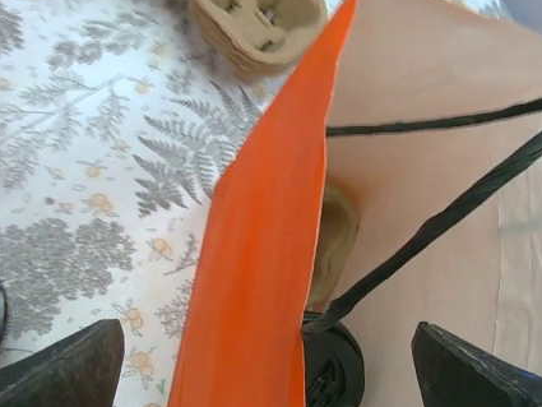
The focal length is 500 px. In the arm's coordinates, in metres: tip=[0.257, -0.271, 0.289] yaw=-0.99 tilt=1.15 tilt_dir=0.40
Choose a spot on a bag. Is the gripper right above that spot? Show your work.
Bag: pixel (401, 52)
Where the gripper would land: (143, 371)
Gap right in the picture ~ 0.078 m
Gap up in the picture ~ 0.141 m
Picture right, in the arm's axes = (cos(yaw), sin(yaw)) = (cos(-0.99), sin(-0.99)) = (0.549, -0.836)
Picture up, in the arm's axes = (-sin(yaw), cos(yaw)) = (0.836, 0.549)
Move = gap right * picture right + gap up * picture up = 0.078 * (0.549, -0.836) + 0.141 * (0.836, 0.549) = (0.161, 0.012) m
Goal = tip + move = (0.257, -0.271) + (0.161, 0.012) = (0.418, -0.259) m
Length of the move = sqrt(0.161**2 + 0.012**2) = 0.161 m
Lined up (within 0.02 m)? 0.161 >= 0.02, so no
